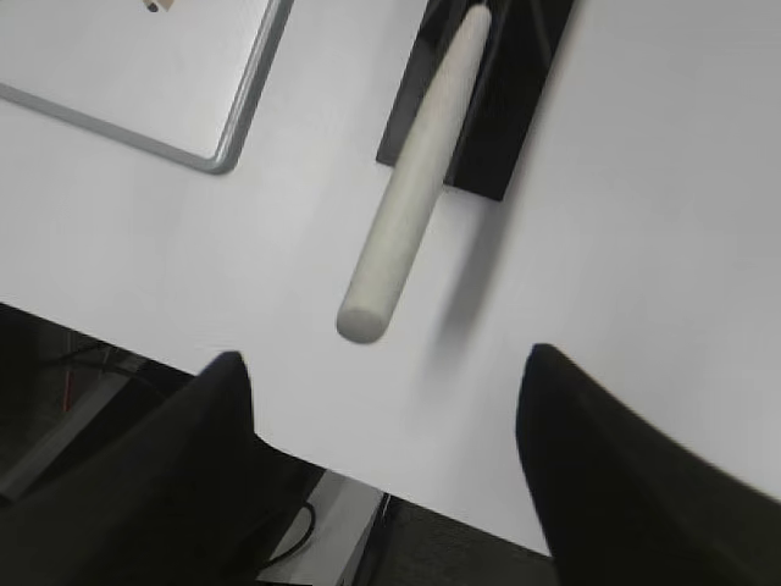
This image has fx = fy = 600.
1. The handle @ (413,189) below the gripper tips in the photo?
No.
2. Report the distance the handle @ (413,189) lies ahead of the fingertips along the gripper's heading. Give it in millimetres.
104 mm.
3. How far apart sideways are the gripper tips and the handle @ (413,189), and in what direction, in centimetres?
Right: 1.1 cm.
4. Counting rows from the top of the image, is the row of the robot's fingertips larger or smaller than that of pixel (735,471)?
Smaller.
